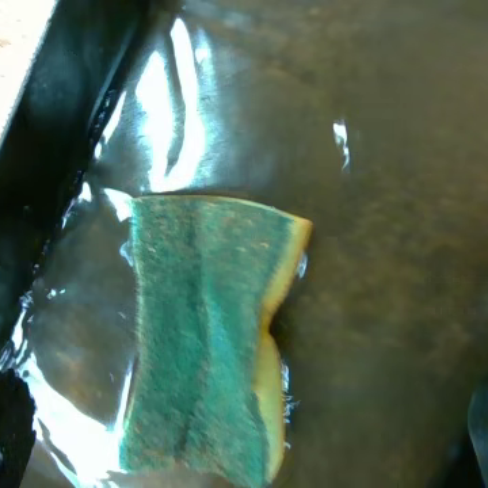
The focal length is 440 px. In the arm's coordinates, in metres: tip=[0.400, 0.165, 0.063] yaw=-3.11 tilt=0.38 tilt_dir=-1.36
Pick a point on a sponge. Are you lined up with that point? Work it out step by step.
Sponge: at (218, 246)
Where the gripper would land: (258, 343)
Error right in the picture ≈ -0.013 m
Error up in the picture ≈ 0.029 m
Picture right, in the arm's axes = (cos(yaw), sin(yaw)) = (cos(-3.11), sin(-3.11)) = (-1.000, -0.032)
Picture up, in the arm's axes = (-sin(yaw), cos(yaw)) = (0.032, -1.000)
Move = error right × picture right + error up × picture up = -0.013 × (-1.000, -0.032) + 0.029 × (0.032, -1.000) = (0.014, -0.029) m
Goal = tip + move = (0.400, 0.165) + (0.014, -0.029) = (0.414, 0.136) m
Distance to move = √(0.014² + (-0.029)²) = 0.032 m
Lined up (within 0.02 m)? 0.032 ≥ 0.02, so no
